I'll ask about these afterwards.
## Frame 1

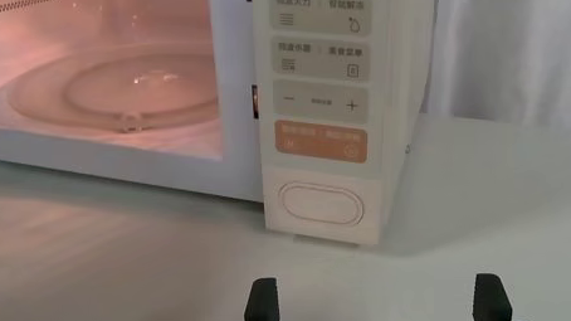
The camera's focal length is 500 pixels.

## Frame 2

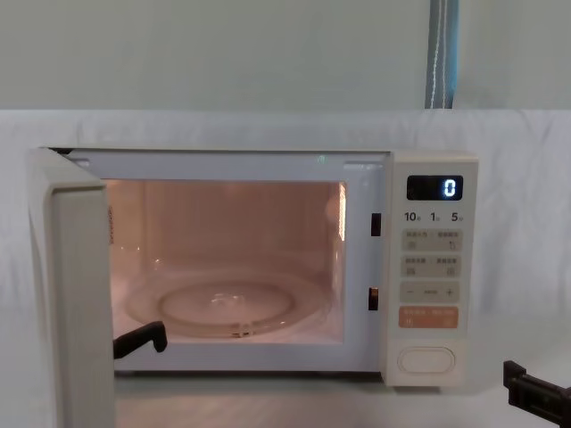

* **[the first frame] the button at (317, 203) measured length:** 5.7 cm
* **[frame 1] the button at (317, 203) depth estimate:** 32.6 cm
